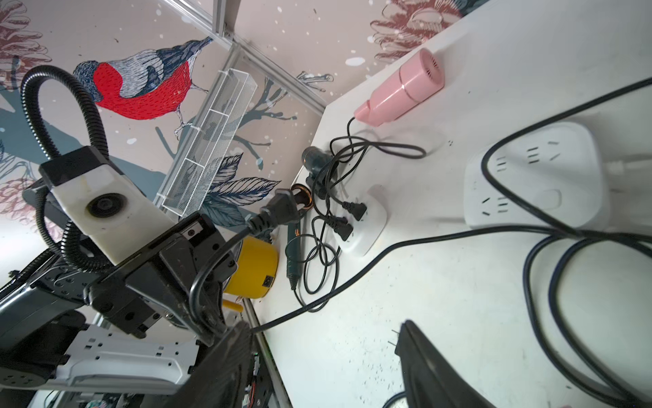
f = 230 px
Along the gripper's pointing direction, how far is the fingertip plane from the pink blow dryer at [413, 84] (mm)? approximately 349 millimetres
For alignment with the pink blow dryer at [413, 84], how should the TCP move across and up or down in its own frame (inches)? right 5.5 inches / up 3.2 inches
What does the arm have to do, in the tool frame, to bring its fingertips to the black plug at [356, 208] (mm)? right 51 millimetres / down 91 millimetres / forward 272 millimetres
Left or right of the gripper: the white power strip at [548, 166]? right
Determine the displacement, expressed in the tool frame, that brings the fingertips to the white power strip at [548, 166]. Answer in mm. right 193 millimetres / up 25 millimetres / forward 128 millimetres
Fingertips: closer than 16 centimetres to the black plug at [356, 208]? nope
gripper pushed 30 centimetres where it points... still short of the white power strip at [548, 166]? nope
